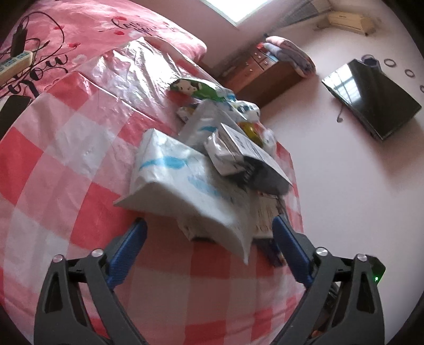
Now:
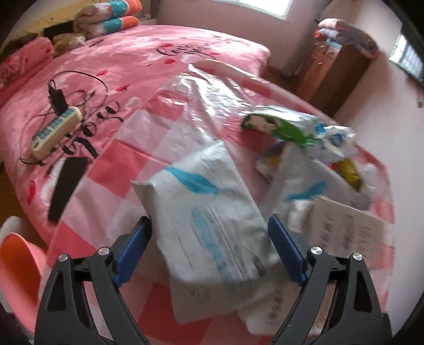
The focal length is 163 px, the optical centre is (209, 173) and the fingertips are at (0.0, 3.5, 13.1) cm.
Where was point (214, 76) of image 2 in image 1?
[157, 50]
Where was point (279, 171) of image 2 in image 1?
[194, 115]
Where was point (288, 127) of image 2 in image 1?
[206, 88]
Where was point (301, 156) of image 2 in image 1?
[213, 105]
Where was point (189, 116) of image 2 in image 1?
[133, 70]
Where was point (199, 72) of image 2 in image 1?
[147, 44]
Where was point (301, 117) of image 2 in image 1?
[218, 86]
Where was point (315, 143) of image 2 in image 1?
[225, 104]
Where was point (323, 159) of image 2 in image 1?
[230, 117]
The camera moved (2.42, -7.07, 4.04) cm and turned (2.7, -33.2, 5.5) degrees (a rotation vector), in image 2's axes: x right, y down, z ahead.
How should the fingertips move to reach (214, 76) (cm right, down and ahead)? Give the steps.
In image 1: (157, 50)
Lens distortion: too large to triangulate
Depth by eye ≈ 26.4 cm
Right of the camera ≈ 0.9 cm
Down from the camera ≈ -18.1 cm
From the fingertips = (right, down, depth) - fingertips = (0.9, -18.1, 26.4) - (0.0, 3.5, 13.1) = (0.9, -21.6, 13.3) cm
Between the fingers? no
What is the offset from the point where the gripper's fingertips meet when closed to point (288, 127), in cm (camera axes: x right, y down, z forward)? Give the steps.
In image 1: (206, 88)
Lens distortion: too large to triangulate
Depth by eye ≈ 15.4 cm
Right of the camera ≈ 8.4 cm
Down from the camera ≈ -4.9 cm
From the fingertips = (right, down, depth) - fingertips = (8.4, -4.9, 15.4) - (0.0, 3.5, 13.1) = (8.4, -8.4, 2.3) cm
Between the fingers? no
